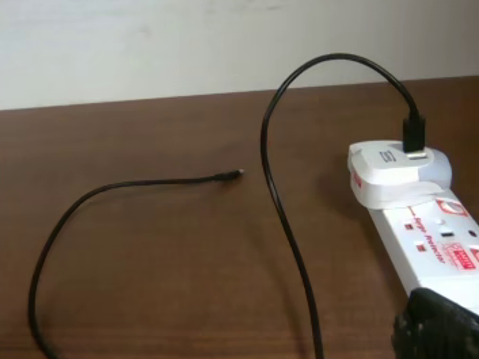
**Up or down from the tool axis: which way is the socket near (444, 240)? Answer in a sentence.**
For pointing at the socket near (444, 240), the required vertical shift in the end effector's frame is down.

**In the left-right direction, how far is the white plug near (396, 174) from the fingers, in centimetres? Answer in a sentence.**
The lateral move that lines the hand up with the white plug near (396, 174) is 15.0 centimeters to the right.

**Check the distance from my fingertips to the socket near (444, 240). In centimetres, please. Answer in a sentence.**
The Euclidean distance from the gripper fingertips to the socket near (444, 240) is 27.3 centimeters.

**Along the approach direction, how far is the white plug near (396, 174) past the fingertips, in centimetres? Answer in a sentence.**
Looking down the gripper's axis, the fingertips are behind the white plug near (396, 174) by 22.1 centimeters.

